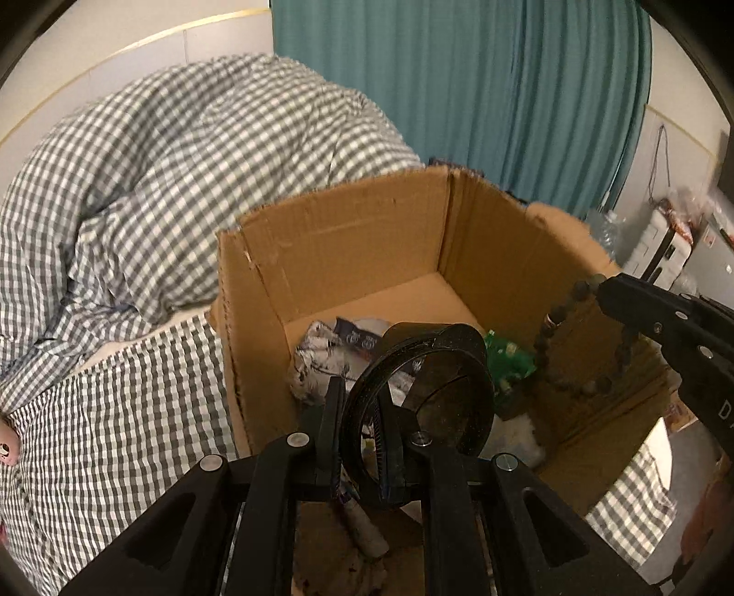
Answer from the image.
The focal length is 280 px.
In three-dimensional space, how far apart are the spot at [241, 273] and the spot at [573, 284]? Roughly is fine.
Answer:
approx 259 mm
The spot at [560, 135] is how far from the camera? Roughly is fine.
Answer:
1195 mm, roughly.
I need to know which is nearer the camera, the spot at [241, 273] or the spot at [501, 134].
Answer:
That's the spot at [241, 273].
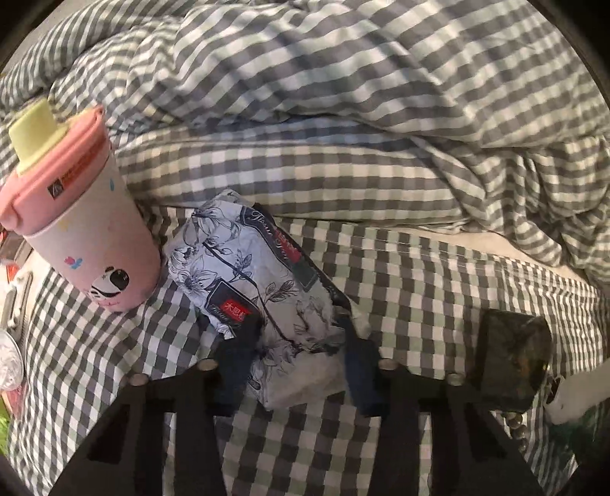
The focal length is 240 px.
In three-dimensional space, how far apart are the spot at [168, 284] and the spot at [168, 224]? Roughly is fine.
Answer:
approx 55 mm
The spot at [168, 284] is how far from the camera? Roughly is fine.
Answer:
163 mm, roughly.
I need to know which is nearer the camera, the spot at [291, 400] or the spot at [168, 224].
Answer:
That's the spot at [291, 400].
